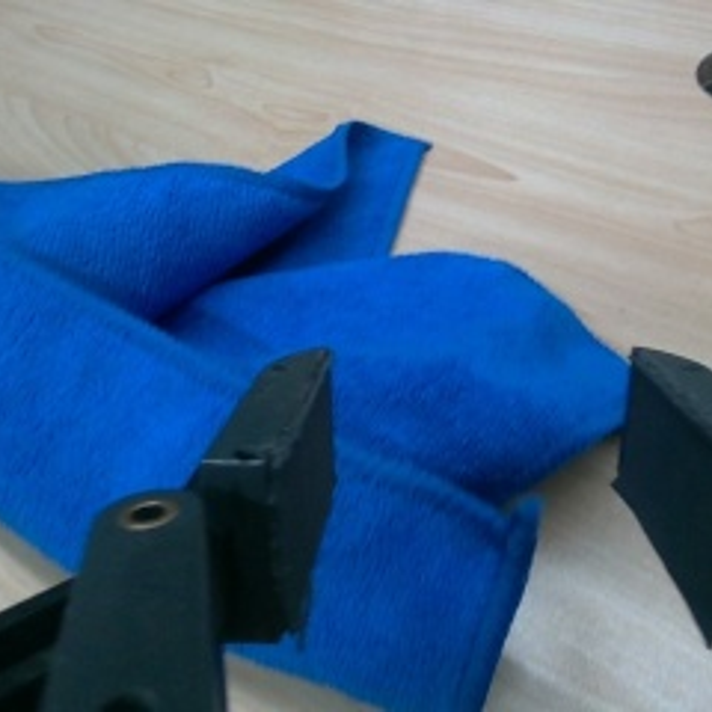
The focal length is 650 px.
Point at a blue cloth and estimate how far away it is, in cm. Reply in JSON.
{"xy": [45, 321], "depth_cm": 17.5}
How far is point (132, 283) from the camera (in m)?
0.20
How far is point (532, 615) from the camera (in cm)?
16.1
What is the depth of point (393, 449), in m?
0.17
